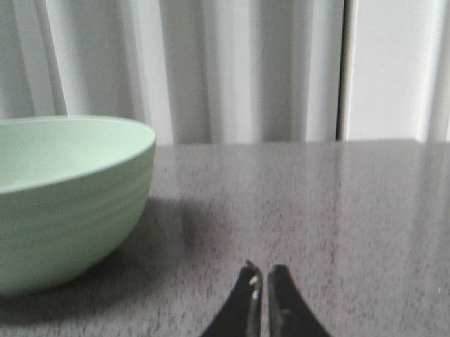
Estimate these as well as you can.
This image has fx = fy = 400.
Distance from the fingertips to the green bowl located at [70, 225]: one hundred fifty-nine millimetres.
